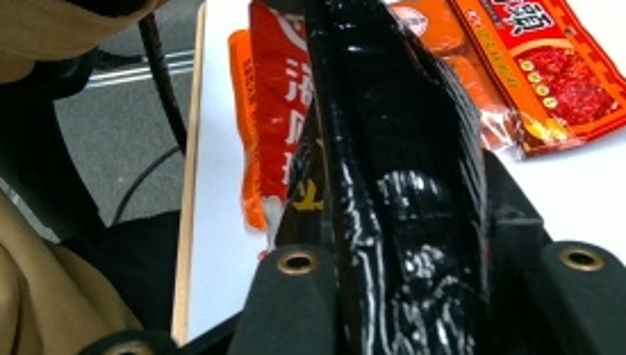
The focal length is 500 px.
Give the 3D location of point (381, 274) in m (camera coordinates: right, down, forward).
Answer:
(0.009, 0.012, 0.062)

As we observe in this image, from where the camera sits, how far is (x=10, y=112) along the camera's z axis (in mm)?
412

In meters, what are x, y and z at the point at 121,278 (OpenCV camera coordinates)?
(-0.146, 0.078, 0.407)

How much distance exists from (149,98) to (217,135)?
3.381 ft

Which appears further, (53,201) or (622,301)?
(53,201)

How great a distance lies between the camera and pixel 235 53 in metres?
0.383

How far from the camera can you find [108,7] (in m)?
0.265

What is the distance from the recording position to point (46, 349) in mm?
305

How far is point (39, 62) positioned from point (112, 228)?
16.6 centimetres

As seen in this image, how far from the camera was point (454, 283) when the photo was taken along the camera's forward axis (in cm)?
6.1

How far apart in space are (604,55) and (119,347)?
351mm

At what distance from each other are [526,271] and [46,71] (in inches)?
15.84

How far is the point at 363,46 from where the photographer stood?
0.266 feet

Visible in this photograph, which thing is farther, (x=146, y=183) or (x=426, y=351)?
(x=146, y=183)

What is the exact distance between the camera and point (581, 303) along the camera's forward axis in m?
0.061

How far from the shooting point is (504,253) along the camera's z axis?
0.072m

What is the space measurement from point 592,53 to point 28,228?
1.317 feet

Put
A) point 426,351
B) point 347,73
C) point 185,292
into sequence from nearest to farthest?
1. point 426,351
2. point 347,73
3. point 185,292

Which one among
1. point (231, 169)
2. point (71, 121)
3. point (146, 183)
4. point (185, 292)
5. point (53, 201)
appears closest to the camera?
point (185, 292)

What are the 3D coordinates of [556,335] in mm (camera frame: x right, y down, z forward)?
(32, 21, 63)

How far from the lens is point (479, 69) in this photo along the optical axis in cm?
31.8

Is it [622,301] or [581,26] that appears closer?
[622,301]

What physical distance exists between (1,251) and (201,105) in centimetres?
15.1
